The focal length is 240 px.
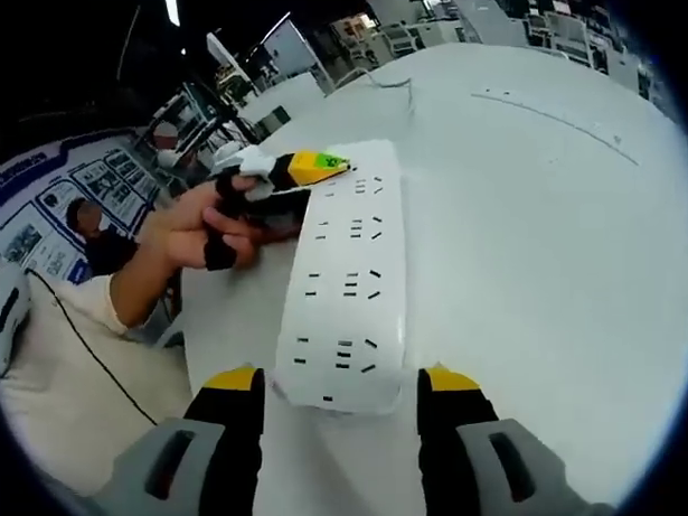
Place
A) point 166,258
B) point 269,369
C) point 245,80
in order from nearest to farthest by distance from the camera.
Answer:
1. point 269,369
2. point 166,258
3. point 245,80

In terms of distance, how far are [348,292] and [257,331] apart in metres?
0.118

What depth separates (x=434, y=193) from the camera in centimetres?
20.2

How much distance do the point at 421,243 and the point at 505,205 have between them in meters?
0.083

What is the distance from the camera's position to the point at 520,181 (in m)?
0.164

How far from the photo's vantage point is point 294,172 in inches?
7.20

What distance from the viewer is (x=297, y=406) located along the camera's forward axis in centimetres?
14.5

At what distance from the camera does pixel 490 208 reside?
16.6 centimetres

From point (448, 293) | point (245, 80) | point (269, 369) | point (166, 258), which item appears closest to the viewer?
point (448, 293)

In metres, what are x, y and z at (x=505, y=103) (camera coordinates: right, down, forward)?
(0.244, -0.236, 0.236)

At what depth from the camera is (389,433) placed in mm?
111

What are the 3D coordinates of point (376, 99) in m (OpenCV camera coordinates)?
(0.069, -0.333, 0.410)

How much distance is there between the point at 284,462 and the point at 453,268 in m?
0.190

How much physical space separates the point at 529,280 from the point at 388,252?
102 mm

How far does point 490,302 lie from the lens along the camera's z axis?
0.130m

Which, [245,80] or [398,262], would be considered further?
[245,80]

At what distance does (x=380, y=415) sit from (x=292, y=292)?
99 millimetres

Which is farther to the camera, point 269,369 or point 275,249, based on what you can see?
point 275,249

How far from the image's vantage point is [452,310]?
14.0 centimetres

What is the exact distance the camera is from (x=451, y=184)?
7.84 inches

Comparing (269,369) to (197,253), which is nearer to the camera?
(269,369)

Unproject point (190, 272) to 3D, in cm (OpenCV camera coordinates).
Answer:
(-26.3, 2.3, 34.4)

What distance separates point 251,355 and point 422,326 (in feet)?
0.494
